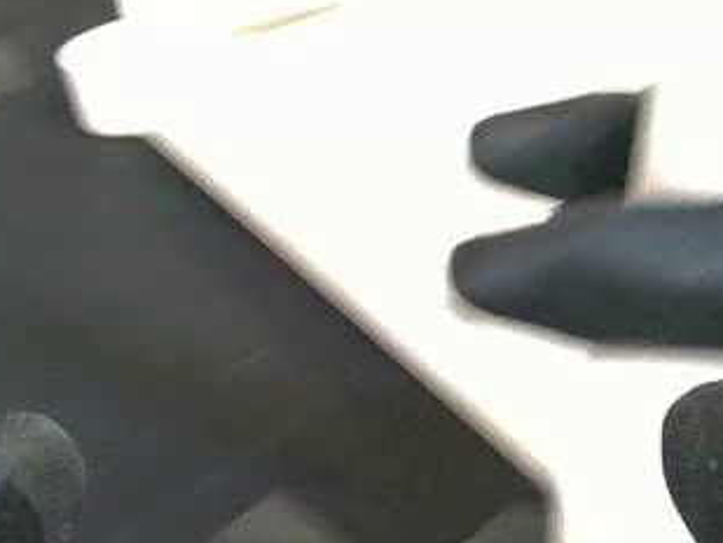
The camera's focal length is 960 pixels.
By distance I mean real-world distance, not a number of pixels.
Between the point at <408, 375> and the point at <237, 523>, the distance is 3.3 inches.
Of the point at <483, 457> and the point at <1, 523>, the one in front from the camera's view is the point at <1, 523>.
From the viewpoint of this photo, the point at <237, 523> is 11.8 inches away.
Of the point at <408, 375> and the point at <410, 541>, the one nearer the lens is the point at <410, 541>.
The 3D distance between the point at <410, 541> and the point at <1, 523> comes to 8.9 inches.
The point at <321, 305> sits 14.7 inches from the camera.
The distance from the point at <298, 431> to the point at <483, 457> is 2.5 inches.
